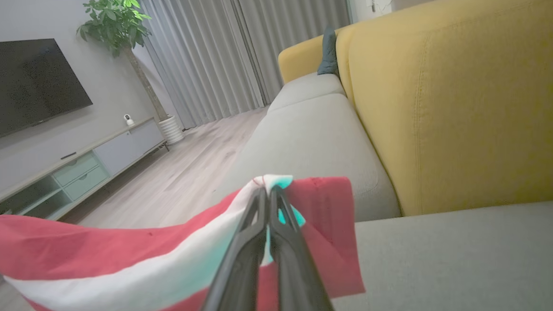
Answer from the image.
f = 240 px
### In this picture, how far from the camera is the spot at (115, 214), in metres? Leave out the unit.
1.82

### Tell me the distance from the camera to the spot at (94, 173). Give it in metres. Leave out the unit.
2.15

### need distance the spot at (422, 61) to the spot at (94, 173)
Give it in metres. Leave out the unit.
2.66

### Is the spot at (20, 47) further away from the camera than the spot at (242, 39)? (Y/N)
N

### Give me the depth of the spot at (113, 158). Give it in metres. Leave out the unit.
2.36

### Could you estimate how far the spot at (422, 61) is from the camera, in metres? Leave out the unit.
0.42

### Tell me how far into the scene the spot at (462, 287) sits, measured from the camera. Give it in metres. Leave out the unit.
0.28

